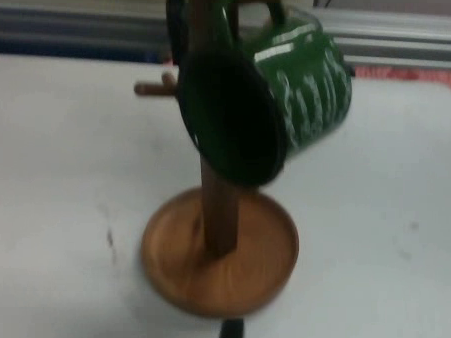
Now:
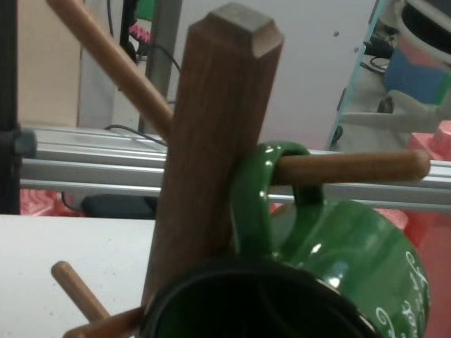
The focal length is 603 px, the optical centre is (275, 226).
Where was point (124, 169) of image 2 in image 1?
hidden
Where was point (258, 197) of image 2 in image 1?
[220, 15]
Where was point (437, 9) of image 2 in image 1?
out of view
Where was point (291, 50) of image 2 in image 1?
out of view
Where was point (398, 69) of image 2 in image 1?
out of view
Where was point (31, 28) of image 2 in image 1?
out of view
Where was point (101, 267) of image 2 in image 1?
hidden
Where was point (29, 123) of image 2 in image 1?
hidden
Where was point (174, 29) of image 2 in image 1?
out of view
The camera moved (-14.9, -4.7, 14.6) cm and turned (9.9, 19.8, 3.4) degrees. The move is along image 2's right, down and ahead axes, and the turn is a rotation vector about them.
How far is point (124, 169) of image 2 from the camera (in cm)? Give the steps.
In image 1: hidden, so can't triangulate
Depth by eye ≈ 73.2 cm
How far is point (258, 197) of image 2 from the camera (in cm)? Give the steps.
In image 1: (220, 15)
Lens distortion: small
Corrected for the turn = (220, 15) rotated by (-9.9, -19.8, -3.4) degrees = (-9, 123)
Disparity in x = -9 − 258 = -267 px
Pixels from centre = -9 − 275 = -284 px
Depth = (focal length × move right − pixels from centre × move ahead) / disparity = (603 × (-14.9) − (-284) × 14.6) / (-267) = (-8984.7 − (-4146.4)) / (-267) = -4838.3 / (-267) = 18.1 cm
